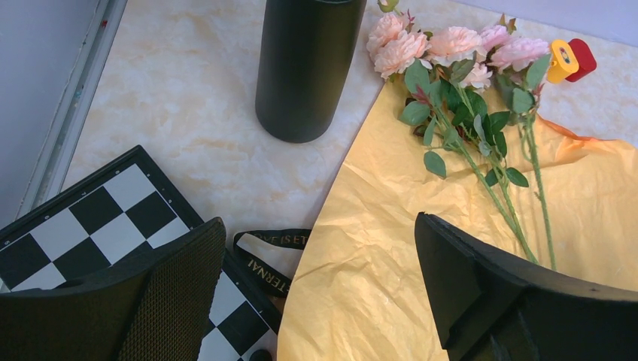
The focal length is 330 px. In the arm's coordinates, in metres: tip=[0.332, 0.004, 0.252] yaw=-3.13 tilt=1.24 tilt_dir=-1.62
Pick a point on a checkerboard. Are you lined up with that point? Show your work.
Checkerboard: pixel (123, 212)
Where the gripper would land, going straight down: (284, 270)
Gap right in the image ≈ -0.162 m
Gap up in the image ≈ 0.046 m
Image right, in the arm's axes = (cos(yaw), sin(yaw)) = (cos(-3.13), sin(-3.13)) = (-1.000, -0.012)
Image up, in the arm's axes = (-sin(yaw), cos(yaw)) = (0.012, -1.000)
Move = gap right * image right + gap up * image up = -0.162 * (-1.000, -0.012) + 0.046 * (0.012, -1.000) = (0.163, -0.044) m
New position = tip + move = (0.332, 0.004) + (0.163, -0.044) = (0.495, -0.040) m
Distance to move = sqrt(0.163^2 + (-0.044)^2) = 0.169 m
Lined up (within 0.02 m)? 0.169 >= 0.02, so no
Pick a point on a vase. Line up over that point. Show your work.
Vase: pixel (311, 26)
Where the gripper would land, going straight down: (284, 270)
Gap right in the image ≈ -0.004 m
Gap up in the image ≈ 0.156 m
Image right, in the arm's axes = (cos(yaw), sin(yaw)) = (cos(-3.13), sin(-3.13)) = (-1.000, -0.012)
Image up, in the arm's axes = (-sin(yaw), cos(yaw)) = (0.012, -1.000)
Move = gap right * image right + gap up * image up = -0.004 * (-1.000, -0.012) + 0.156 * (0.012, -1.000) = (0.006, -0.156) m
New position = tip + move = (0.332, 0.004) + (0.006, -0.156) = (0.338, -0.152) m
Distance to move = sqrt(0.006^2 + (-0.156)^2) = 0.156 m
Already lined up (within 0.02 m)? 0.156 >= 0.02, so no
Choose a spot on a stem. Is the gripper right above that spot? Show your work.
Stem: pixel (528, 118)
Where the gripper would land, going straight down: (284, 270)
Gap right in the image ≈ 0.322 m
Gap up in the image ≈ 0.206 m
Image right, in the arm's axes = (cos(yaw), sin(yaw)) = (cos(-3.13), sin(-3.13)) = (-1.000, -0.012)
Image up, in the arm's axes = (-sin(yaw), cos(yaw)) = (0.012, -1.000)
Move = gap right * image right + gap up * image up = 0.322 * (-1.000, -0.012) + 0.206 * (0.012, -1.000) = (-0.320, -0.210) m
New position = tip + move = (0.332, 0.004) + (-0.320, -0.210) = (0.012, -0.206) m
Distance to move = sqrt((-0.320)^2 + (-0.210)^2) = 0.383 m
Lined up (within 0.02 m)? 0.383 >= 0.02, so no
